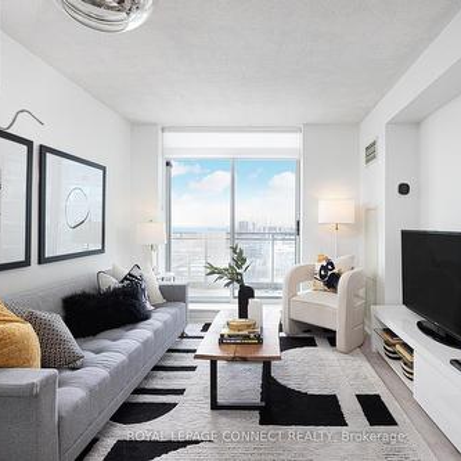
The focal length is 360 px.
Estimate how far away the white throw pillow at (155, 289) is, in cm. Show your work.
Edges: (146, 269), (159, 305)
True size ≈ 38.3 cm
Size in the image = √((159 - 146)² + (305 - 269)²) = 38 px
Depth = focal length × true size / size in the image = 360 × 38.3 / 38 = 362.8 cm
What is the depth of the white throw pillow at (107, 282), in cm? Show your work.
Edges: (96, 282), (119, 282)
True size ≈ 20.6 cm
Size in the image = 119 - 96 = 23 px
Depth = focal length × true size / size in the image = 360 × 20.6 / 23 = 322.4 cm
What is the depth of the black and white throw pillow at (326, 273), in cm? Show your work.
Edges: (333, 261), (324, 286)
True size ≈ 31.1 cm
Size in the image = √((333 - 324)² + (286 - 261)²) = 27 px
Depth = focal length × true size / size in the image = 360 × 31.1 / 27 = 414.7 cm
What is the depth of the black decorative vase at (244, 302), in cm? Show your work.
Edges: (245, 284), (245, 318)
True size ≈ 27.8 cm
Size in the image = 318 - 284 = 34 px
Depth = focal length × true size / size in the image = 360 × 27.8 / 34 = 294.4 cm
